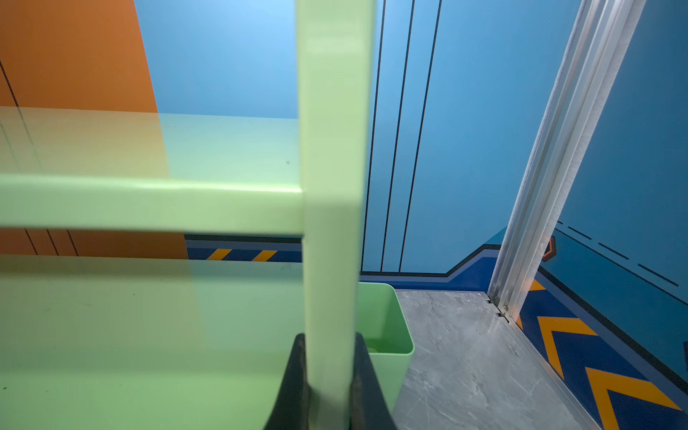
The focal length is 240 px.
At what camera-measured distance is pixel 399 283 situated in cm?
47.3

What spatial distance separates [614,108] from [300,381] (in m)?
0.459

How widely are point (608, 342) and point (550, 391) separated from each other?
0.095 m

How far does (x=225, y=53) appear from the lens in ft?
1.086

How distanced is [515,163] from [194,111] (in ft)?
1.664

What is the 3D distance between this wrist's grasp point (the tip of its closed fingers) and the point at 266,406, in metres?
0.100

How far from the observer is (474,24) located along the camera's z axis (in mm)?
321

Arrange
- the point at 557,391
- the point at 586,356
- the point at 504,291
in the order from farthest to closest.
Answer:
the point at 504,291
the point at 586,356
the point at 557,391

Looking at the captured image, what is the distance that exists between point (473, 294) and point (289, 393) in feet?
1.543

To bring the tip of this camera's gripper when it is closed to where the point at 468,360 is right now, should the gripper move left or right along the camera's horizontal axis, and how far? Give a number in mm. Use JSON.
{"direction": "right", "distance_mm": 181}

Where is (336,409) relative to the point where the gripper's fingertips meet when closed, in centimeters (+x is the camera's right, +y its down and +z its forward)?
(0.1, 0.4, -2.5)

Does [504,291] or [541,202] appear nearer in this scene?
[541,202]

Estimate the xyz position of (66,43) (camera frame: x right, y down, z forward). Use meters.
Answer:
(-0.361, -0.207, 0.324)

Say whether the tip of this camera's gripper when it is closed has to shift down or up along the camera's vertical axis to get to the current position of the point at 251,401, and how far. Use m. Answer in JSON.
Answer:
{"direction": "down", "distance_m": 0.068}

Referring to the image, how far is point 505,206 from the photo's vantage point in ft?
1.370

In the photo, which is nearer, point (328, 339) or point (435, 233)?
point (328, 339)

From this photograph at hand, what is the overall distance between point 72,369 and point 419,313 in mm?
399

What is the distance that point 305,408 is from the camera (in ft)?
0.197

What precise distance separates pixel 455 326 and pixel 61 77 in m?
0.669

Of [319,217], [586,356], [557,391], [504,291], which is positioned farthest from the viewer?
[504,291]

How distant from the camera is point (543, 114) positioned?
362 mm

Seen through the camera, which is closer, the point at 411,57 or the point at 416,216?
the point at 411,57

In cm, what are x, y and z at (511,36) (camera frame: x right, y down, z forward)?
(23.9, -21.7, 32.6)

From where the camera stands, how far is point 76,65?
1.094ft

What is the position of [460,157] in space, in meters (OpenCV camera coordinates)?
(0.201, -0.076, 0.386)

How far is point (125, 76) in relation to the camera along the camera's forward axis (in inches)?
13.36

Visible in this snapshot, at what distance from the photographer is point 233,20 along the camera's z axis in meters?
0.318
